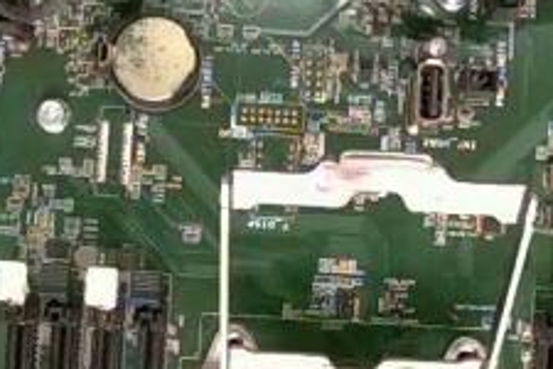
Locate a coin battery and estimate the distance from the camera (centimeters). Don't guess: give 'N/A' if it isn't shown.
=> (x=156, y=60), 23.0 cm
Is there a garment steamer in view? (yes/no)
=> No
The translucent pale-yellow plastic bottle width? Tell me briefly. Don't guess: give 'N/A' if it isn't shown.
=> N/A
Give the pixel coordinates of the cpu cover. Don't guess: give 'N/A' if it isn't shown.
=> (x=377, y=188)
